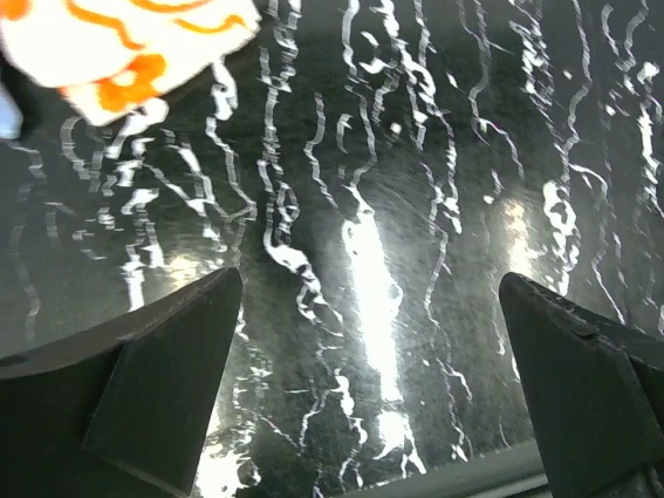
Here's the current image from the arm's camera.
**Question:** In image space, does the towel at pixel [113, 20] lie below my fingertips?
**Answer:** No.

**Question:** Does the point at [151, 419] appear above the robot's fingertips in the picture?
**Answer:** No.

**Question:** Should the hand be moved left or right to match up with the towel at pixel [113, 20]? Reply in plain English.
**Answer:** Left, I think.

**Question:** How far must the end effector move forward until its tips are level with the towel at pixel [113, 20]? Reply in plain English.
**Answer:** 152 mm or so.

